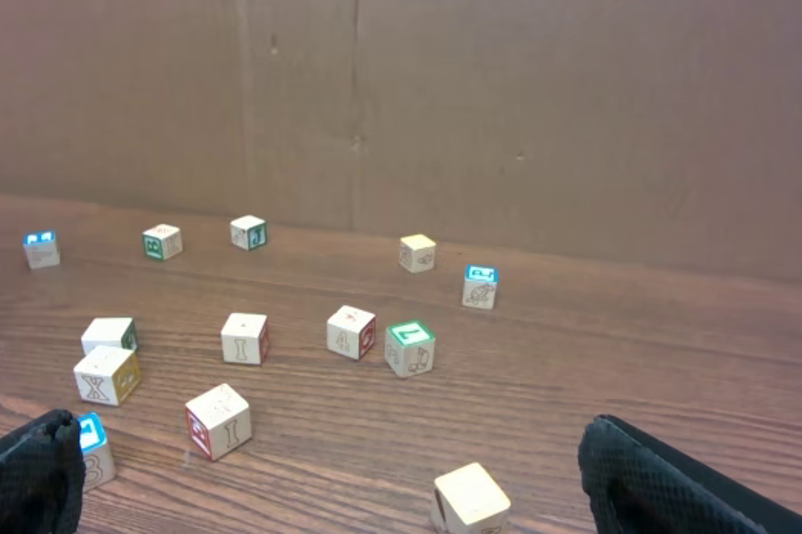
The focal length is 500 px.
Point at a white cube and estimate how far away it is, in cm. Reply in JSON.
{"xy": [220, 424], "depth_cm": 30.7}
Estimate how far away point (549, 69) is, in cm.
50.9
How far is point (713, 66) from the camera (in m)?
0.469
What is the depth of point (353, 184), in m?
0.623
